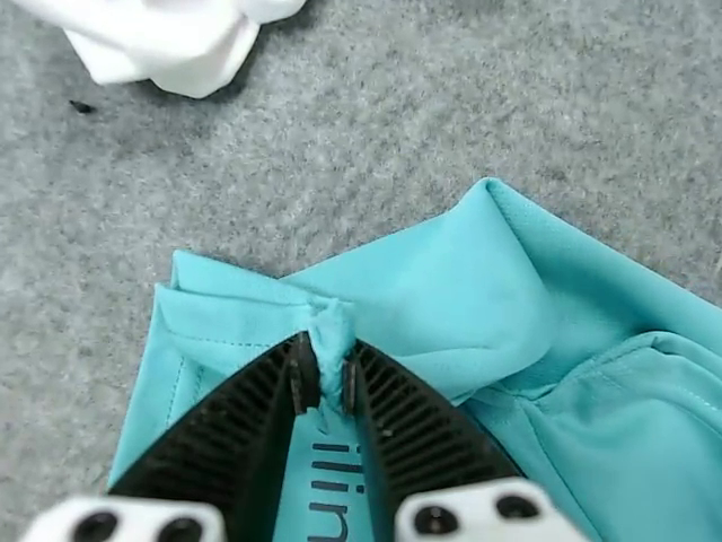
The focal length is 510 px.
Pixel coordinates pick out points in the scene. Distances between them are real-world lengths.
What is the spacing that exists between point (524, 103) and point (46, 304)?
0.578ft

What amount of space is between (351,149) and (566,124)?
78mm

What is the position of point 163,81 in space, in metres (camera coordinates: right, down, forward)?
(-0.056, -0.055, 0.155)

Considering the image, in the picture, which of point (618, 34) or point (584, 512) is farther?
point (618, 34)

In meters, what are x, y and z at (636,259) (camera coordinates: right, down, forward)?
(0.104, -0.002, 0.184)

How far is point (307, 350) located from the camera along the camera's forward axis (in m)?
0.125

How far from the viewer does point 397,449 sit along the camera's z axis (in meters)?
0.092

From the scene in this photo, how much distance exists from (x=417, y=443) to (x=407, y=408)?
1.0 centimetres

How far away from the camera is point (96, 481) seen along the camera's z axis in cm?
16.7

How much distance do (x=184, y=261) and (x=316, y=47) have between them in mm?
86

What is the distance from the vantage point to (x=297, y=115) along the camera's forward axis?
177 mm

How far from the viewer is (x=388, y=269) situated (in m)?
0.162

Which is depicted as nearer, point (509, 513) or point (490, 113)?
point (509, 513)

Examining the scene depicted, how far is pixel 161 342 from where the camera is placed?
155 millimetres

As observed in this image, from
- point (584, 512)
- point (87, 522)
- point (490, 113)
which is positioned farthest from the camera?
point (490, 113)

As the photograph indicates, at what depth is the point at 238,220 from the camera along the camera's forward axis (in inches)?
6.83

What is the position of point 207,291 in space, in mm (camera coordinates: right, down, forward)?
(-43, 8, 156)

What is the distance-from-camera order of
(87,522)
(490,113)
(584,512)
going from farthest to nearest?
(490,113)
(584,512)
(87,522)

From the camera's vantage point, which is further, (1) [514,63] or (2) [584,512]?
(1) [514,63]

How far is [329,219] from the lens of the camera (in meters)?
0.176

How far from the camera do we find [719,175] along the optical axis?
18.9cm

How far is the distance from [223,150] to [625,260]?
0.438 feet

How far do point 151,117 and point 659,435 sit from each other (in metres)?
0.188
